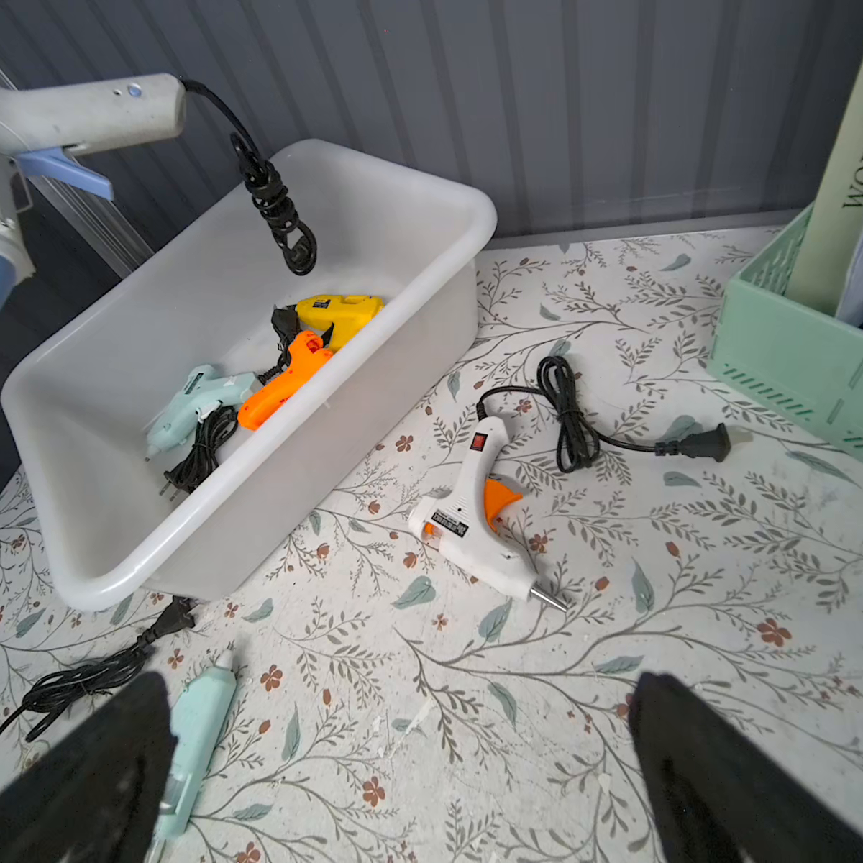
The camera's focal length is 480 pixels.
Input: In the image, to move the storage box at x=404, y=226 to the white hot melt glue gun at x=452, y=519, is the direction down or up?
Output: down
Input: What horizontal direction, left or right, takes the mint glue gun at x=208, y=390 to the storage box at x=404, y=226 in this picture?
Output: right
Input: Given that the mint glue gun at x=208, y=390 won't move, must the white hot melt glue gun at x=452, y=519 go left or right to reach it?
Output: left
Input: If the mint glue gun at x=208, y=390 is the reference, is the white hot melt glue gun at x=452, y=519 closer to the camera or farther away?
Output: closer
Input: Is the storage box at x=404, y=226 skinnier than 20 cm? Write 1 for yes and 0 for no.
Output: 0
Input: Moving the mint glue gun at x=208, y=390 toward the storage box at x=404, y=226: up or down, as seen in the picture?
Output: up
